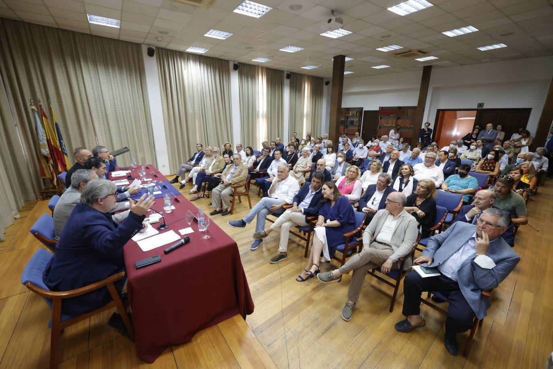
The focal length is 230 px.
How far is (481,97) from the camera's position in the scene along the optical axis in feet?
27.5

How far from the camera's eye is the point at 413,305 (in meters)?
2.09

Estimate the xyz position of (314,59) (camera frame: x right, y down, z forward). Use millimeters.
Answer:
(1293, -4306, 7820)

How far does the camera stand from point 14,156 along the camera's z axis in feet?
16.3

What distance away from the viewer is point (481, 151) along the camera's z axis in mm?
6590

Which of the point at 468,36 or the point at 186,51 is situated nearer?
the point at 468,36

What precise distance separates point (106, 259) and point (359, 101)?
41.4 ft

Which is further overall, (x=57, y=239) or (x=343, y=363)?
(x=57, y=239)

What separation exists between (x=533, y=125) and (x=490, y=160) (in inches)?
190

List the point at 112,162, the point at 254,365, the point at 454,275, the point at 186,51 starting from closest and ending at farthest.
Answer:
1. the point at 254,365
2. the point at 454,275
3. the point at 112,162
4. the point at 186,51

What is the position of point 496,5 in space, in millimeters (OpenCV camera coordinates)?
(3806, -3102, 3939)

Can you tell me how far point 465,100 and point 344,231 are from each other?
9572 millimetres

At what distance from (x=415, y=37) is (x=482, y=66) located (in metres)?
4.60

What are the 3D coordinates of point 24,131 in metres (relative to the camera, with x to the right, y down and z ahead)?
(-5.72, -1.20, 5.17)

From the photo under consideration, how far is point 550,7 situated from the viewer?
3969 millimetres

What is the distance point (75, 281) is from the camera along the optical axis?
1.57 meters

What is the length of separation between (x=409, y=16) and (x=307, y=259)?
4.97 meters

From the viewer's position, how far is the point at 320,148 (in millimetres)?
8312

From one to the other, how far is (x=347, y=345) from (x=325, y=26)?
541cm

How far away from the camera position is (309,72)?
33.8 feet

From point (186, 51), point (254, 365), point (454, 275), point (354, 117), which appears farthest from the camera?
point (354, 117)

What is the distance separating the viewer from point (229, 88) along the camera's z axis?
849 centimetres
